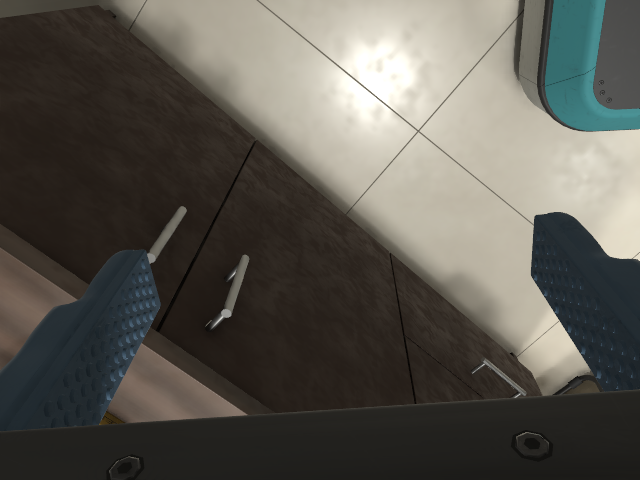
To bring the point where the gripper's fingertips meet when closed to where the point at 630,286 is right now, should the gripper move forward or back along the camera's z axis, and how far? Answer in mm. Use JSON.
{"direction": "back", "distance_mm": 47}

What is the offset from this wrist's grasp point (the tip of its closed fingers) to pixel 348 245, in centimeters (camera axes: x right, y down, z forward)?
(4.9, 0.4, 90.8)

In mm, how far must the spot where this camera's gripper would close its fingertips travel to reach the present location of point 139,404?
417

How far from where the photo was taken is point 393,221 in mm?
1295

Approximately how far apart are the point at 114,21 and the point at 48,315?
3.420ft

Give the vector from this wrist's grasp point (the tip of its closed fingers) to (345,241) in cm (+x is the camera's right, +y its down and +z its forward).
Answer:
(4.4, -0.4, 91.2)

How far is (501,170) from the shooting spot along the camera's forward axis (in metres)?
1.233

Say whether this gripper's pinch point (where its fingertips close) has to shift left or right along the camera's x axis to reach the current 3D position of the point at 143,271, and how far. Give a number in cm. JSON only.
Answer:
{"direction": "left", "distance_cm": 5.6}

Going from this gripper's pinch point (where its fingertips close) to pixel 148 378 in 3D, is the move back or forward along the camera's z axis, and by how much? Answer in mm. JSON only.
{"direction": "forward", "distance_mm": 337}

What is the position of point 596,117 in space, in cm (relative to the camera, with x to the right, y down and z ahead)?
(45.9, -20.4, 92.5)

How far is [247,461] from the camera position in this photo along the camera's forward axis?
70 millimetres

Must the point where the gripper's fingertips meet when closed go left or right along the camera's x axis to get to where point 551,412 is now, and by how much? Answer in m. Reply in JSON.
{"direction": "right", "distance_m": 0.024}

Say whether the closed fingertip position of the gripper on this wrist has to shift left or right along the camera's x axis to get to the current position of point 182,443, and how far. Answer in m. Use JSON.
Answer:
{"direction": "left", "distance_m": 0.024}

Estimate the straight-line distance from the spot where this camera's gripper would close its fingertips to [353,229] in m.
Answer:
1.003

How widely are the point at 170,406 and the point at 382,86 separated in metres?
0.848

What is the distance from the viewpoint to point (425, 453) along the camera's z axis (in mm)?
68

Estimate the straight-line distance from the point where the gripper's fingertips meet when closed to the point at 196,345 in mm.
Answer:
419

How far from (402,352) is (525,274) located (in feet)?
1.921

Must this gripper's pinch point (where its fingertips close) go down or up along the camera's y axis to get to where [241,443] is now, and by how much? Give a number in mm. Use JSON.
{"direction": "down", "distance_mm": 20}

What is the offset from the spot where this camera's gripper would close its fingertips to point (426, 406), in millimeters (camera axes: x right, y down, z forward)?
(9, 16, -89)
